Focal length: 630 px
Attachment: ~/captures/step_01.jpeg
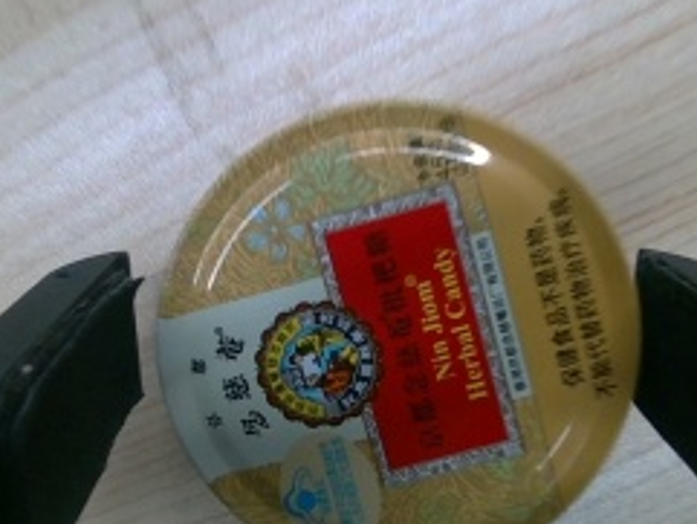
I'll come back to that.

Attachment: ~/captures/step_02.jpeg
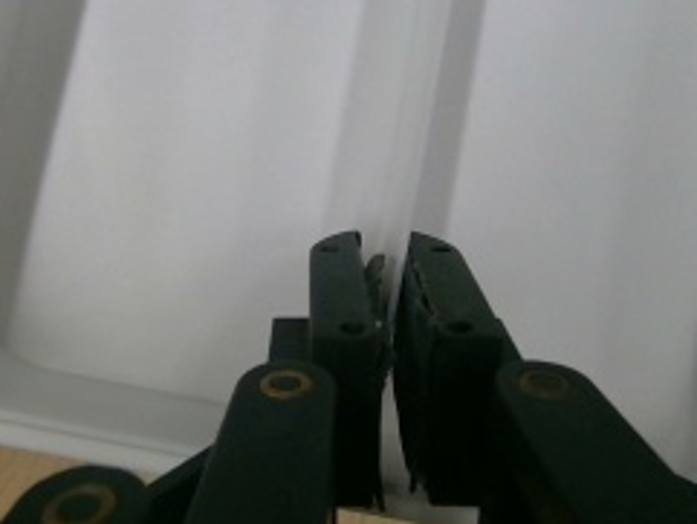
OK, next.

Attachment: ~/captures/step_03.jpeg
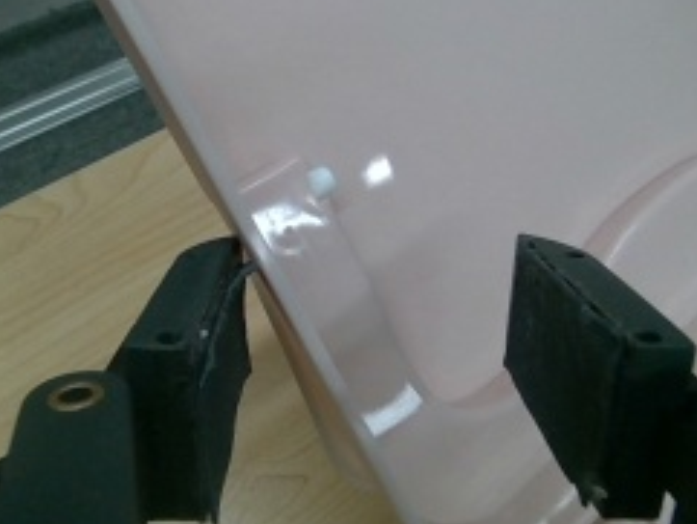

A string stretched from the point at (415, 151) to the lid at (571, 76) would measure 0.058 metres.
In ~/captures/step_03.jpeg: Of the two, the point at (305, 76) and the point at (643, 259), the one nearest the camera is the point at (305, 76).
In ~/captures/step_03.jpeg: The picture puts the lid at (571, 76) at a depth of 0.185 metres.
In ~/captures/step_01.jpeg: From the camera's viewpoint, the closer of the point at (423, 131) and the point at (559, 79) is the point at (423, 131).
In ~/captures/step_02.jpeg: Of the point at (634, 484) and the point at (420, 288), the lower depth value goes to the point at (634, 484).
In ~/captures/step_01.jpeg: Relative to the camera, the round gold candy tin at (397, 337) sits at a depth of 0.091 metres.
